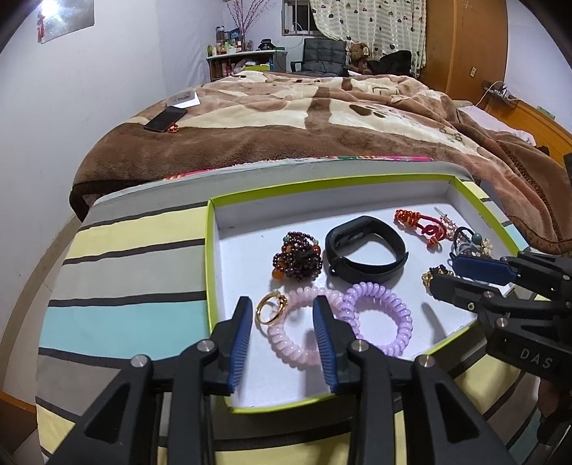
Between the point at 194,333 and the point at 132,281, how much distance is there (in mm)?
75

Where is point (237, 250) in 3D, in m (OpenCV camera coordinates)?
(-0.039, 0.014, 0.176)

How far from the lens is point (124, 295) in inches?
5.57

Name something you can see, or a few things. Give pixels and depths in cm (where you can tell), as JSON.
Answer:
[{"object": "brown blanket", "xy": [303, 119], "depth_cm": 57.9}, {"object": "striped cloth", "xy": [130, 271], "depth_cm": 15.8}, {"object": "phone", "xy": [166, 118], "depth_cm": 57.3}, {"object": "gold ring", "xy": [271, 308]}, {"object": "purple coil tie", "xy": [377, 319]}, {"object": "pink coil tie", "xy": [296, 337]}]

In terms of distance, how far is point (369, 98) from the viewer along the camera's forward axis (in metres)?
0.84

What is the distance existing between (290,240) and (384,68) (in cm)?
230.6

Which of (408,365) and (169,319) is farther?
(169,319)

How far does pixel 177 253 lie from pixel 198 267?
26 mm

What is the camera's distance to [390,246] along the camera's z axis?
17.5 cm

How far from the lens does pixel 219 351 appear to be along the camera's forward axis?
0.241 ft

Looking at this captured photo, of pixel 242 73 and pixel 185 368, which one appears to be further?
pixel 242 73

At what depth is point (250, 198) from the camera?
0.591 ft

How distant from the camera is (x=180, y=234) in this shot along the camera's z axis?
18.9 centimetres

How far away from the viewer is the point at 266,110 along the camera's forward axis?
624 millimetres

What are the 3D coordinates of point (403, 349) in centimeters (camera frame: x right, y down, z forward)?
(7.3, 7.1, 11.3)

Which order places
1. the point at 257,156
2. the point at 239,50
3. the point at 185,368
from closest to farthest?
the point at 185,368
the point at 257,156
the point at 239,50

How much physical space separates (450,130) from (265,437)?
1.01m

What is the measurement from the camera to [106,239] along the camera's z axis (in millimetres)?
183
